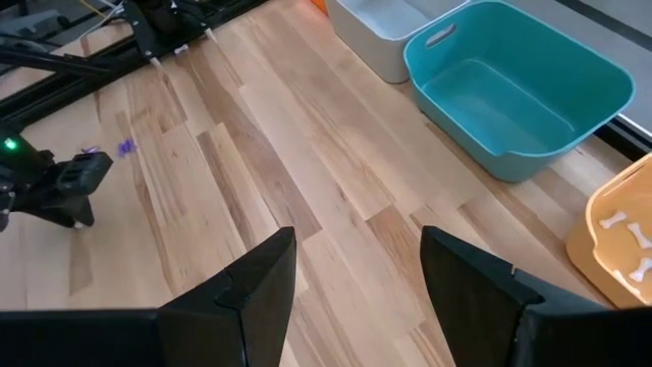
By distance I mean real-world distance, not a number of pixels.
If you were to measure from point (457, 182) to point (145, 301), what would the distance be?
15.00 inches

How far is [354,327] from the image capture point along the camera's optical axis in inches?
12.69

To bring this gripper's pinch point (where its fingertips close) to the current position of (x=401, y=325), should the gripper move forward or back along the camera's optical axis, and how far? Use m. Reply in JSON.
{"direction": "forward", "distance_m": 0.207}

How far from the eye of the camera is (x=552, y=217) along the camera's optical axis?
1.113 feet

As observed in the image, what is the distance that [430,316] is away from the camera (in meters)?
0.32

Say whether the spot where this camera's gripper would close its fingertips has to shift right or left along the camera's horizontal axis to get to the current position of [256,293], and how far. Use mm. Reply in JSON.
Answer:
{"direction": "left", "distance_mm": 25}

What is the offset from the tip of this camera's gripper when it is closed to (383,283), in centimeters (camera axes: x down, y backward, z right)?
(8.5, -22.8, 4.2)

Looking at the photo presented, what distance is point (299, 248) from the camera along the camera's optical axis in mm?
371

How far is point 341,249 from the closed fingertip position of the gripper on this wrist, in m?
0.26

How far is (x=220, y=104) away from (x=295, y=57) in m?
0.14

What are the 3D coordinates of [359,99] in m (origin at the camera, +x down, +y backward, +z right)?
(-0.117, -0.460, 0.038)

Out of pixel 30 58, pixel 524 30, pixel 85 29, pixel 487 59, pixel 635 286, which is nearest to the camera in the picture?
pixel 635 286

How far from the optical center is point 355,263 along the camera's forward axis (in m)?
0.35

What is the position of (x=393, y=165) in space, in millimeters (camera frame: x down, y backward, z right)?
(-21, -401, 75)

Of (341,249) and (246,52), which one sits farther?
(246,52)

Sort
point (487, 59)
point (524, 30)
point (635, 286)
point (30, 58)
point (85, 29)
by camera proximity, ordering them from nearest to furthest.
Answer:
point (635, 286) → point (524, 30) → point (487, 59) → point (30, 58) → point (85, 29)

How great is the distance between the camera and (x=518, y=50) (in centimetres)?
39.6

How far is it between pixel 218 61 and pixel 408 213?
40.8cm

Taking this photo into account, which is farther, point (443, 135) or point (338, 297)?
point (443, 135)

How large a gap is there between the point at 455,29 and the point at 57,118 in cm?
64.3

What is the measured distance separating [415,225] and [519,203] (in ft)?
0.37

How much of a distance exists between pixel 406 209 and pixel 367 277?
8.8cm

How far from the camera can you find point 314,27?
21.68 inches

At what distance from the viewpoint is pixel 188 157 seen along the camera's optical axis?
0.46m

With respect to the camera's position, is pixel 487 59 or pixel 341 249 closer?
pixel 341 249

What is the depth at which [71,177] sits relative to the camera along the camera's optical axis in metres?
0.35

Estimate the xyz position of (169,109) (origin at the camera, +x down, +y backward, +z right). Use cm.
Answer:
(-11.6, -51.7, -25.7)
